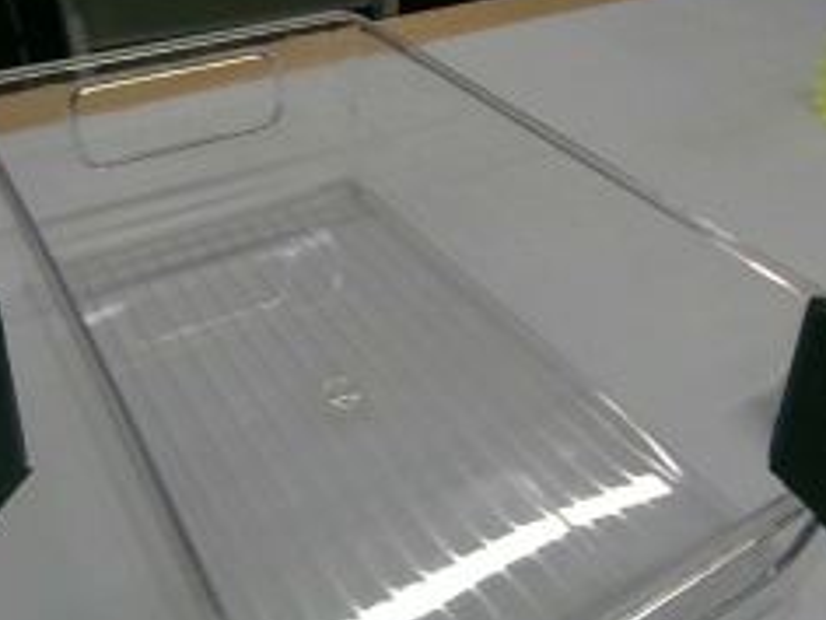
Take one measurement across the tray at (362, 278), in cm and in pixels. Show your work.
Real size ~ 17.5 cm
Edges: (149, 471), (712, 228)
Apparent size = sqrt((712 - 149)**2 + (471 - 228)**2) = 613 px
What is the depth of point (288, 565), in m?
0.209
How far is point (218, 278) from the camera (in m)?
0.304
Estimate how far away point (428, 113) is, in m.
0.290
